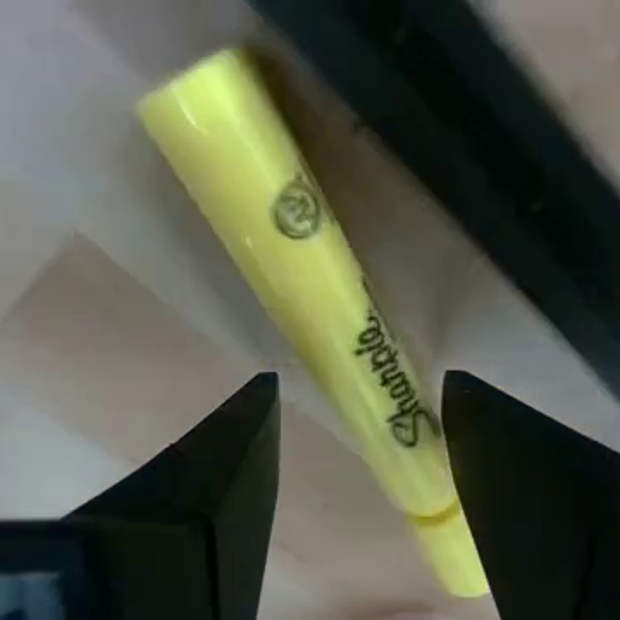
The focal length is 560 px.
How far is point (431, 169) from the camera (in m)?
0.09
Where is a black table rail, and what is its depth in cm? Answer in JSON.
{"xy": [527, 241], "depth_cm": 9.0}
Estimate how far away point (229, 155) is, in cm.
8.2
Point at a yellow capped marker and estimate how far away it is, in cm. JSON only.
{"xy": [321, 295], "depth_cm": 9.3}
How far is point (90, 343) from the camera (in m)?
0.12
